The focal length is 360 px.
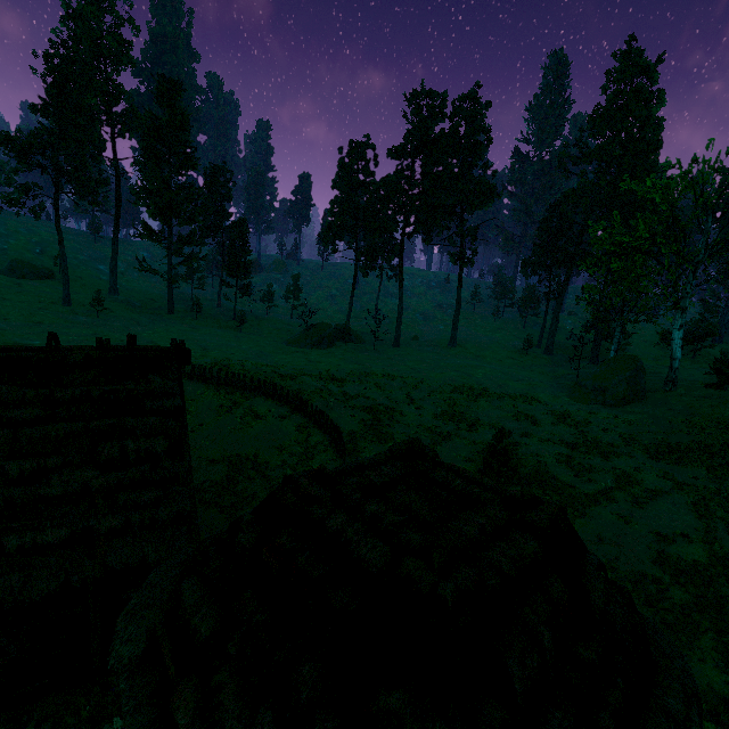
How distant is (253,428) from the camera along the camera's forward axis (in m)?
23.2

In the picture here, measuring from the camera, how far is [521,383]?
40.8 metres

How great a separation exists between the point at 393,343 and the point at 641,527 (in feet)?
142

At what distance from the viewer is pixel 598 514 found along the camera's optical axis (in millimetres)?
16797

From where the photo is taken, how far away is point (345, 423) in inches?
966

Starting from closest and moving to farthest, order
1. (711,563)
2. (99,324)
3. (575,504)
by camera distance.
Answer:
(711,563) < (575,504) < (99,324)

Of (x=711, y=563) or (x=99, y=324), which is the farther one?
(x=99, y=324)

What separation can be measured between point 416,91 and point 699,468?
176 feet

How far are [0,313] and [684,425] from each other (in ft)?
220

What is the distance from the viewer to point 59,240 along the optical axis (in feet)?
153

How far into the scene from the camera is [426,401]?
3241 cm

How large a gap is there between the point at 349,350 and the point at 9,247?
62313 mm

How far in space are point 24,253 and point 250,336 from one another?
4438 cm

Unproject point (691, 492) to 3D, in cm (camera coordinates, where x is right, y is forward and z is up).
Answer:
(1767, 1967, -692)

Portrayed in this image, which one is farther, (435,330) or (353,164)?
(435,330)

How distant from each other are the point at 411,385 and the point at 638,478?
19267 mm

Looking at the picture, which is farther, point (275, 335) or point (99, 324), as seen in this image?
point (275, 335)

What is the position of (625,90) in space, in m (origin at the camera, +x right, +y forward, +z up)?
(34.78, 48.50, 36.45)

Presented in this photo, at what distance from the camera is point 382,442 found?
72.8ft

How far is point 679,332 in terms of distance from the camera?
3469cm

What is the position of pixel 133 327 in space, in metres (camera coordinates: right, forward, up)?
(-29.68, 46.91, 4.76)

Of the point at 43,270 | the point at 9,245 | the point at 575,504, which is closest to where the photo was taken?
the point at 575,504

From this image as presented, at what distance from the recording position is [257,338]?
178ft
